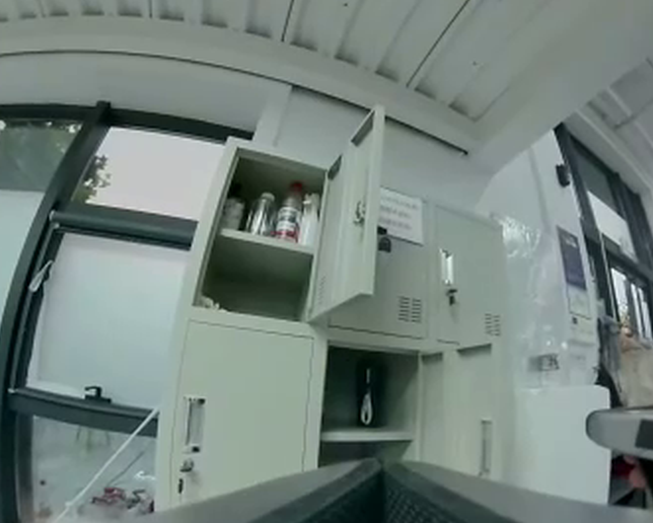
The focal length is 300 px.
**How far is pixel [573, 356] from me, looking through this camera? Use cm.**
144.7 cm

**I need to know: is pixel [440, 143] nearer the camera than pixel [296, 295] is? Yes or no?**
No

**Which object has the greater depth, pixel [227, 145] or pixel [464, 377]?**
Pixel [227, 145]

